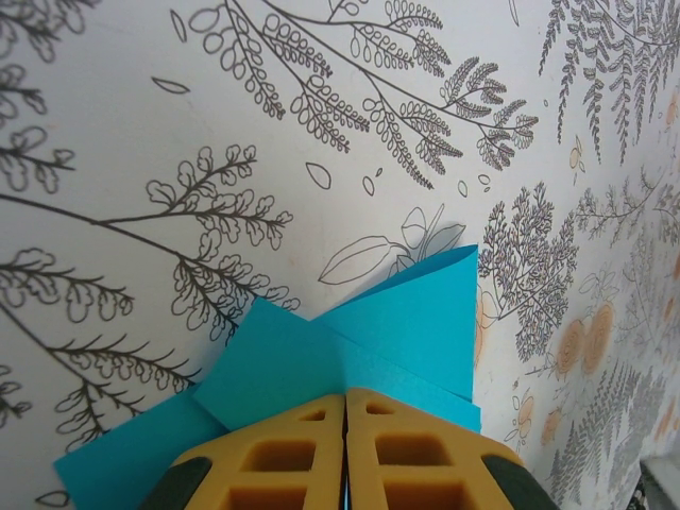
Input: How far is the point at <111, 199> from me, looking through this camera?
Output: 56 millimeters
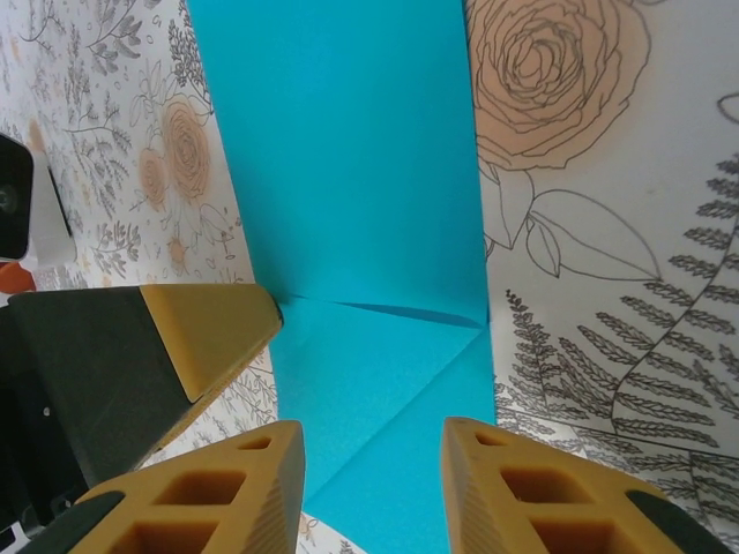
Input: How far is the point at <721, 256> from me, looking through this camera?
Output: 70 millimeters
